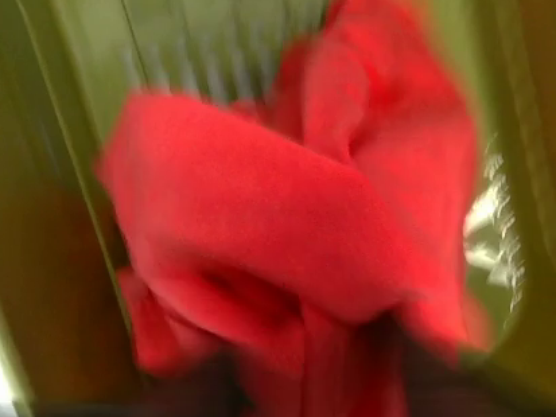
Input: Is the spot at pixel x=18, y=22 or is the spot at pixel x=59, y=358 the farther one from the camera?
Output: spot at pixel x=18, y=22
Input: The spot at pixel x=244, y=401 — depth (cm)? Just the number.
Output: 12.4
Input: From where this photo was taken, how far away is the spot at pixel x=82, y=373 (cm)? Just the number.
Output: 22.5
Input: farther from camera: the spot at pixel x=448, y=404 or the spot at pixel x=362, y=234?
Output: spot at pixel x=362, y=234
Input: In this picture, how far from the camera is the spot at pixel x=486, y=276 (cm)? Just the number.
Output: 33.3
